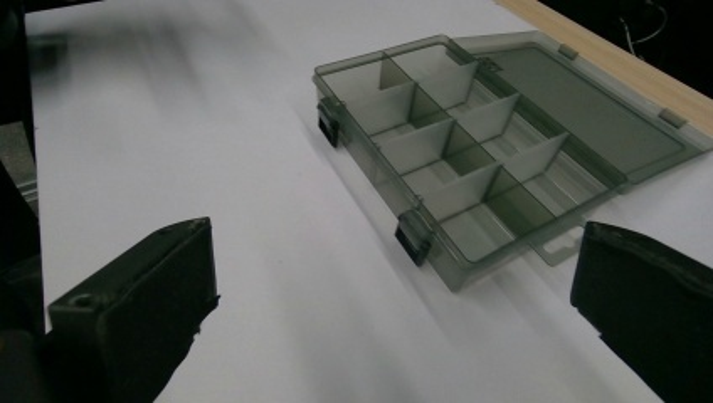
more distant of pixel column 486, row 296 / pixel column 675, row 334: Pixel column 486, row 296
pixel column 523, row 173 camera depth: 10.3 in
depth to pixel column 226, row 279: 8.9 in
pixel column 520, row 64 depth value: 14.1 in
pixel column 69, row 264 distance to camera: 9.0 in
measured depth of pixel column 86, row 214: 9.9 in
